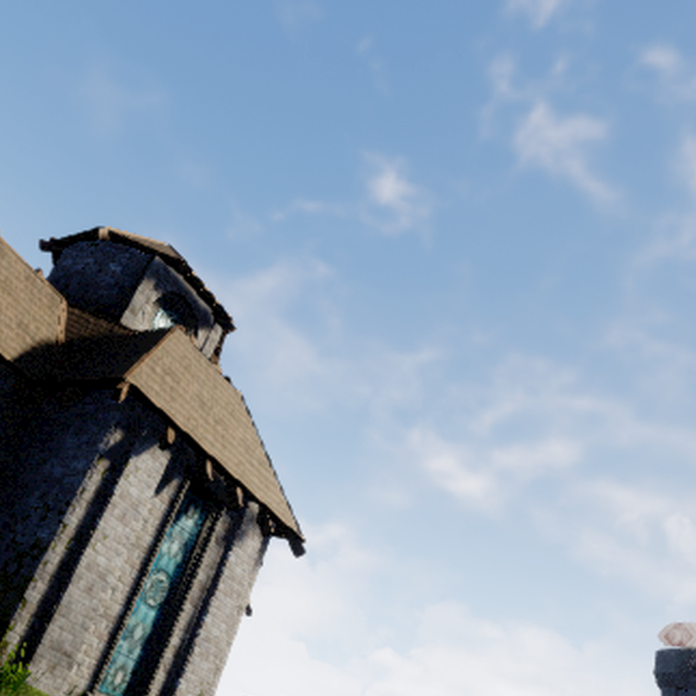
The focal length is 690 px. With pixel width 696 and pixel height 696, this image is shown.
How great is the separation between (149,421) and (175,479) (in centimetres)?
160

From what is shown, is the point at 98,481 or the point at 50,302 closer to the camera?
the point at 98,481

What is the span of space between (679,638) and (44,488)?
40763mm

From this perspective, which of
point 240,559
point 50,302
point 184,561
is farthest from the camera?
point 50,302

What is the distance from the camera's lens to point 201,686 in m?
14.2

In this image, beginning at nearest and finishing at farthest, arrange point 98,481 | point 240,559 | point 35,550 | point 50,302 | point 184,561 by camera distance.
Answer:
point 35,550 → point 98,481 → point 184,561 → point 240,559 → point 50,302

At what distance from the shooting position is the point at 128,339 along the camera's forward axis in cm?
1694

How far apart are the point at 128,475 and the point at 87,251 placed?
8.94 meters

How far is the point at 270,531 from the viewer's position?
1602cm

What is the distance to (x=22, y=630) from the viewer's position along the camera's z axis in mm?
10863

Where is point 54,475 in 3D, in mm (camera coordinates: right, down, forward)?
(-5848, 2543, 12772)

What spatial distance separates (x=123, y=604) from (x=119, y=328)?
752 centimetres

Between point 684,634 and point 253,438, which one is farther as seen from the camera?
point 684,634

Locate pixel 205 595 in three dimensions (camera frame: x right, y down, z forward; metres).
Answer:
(-3.28, 5.68, 14.86)

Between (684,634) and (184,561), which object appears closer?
(184,561)

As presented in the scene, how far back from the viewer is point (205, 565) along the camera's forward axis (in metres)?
15.0

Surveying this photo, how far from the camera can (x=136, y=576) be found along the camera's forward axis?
43.3 ft

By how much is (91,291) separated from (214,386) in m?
4.63

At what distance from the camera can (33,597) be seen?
1111cm

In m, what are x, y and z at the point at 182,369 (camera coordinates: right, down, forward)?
(-3.95, 0.56, 15.72)

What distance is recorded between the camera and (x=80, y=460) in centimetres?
1270

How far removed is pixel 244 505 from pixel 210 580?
1982 millimetres

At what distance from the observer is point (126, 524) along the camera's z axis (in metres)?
12.8
